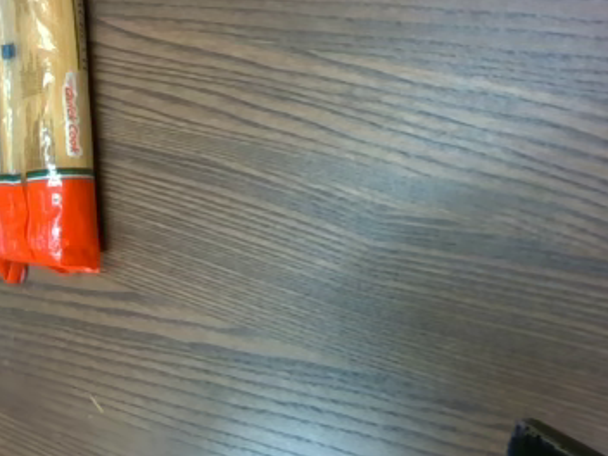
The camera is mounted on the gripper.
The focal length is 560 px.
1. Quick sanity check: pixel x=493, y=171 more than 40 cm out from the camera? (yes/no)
no
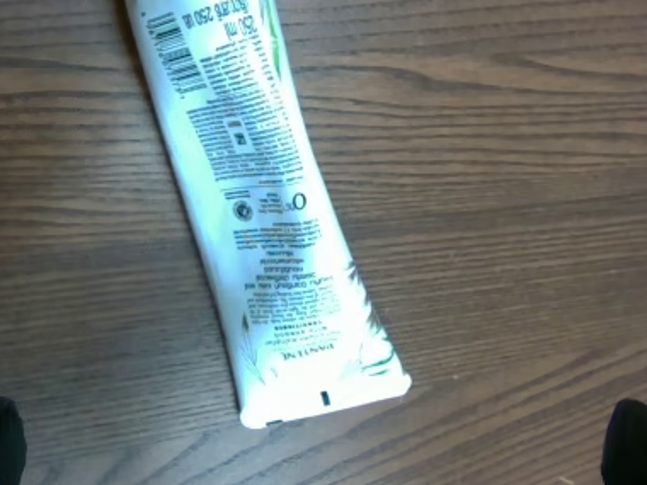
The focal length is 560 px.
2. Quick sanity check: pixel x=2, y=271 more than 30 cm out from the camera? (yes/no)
no
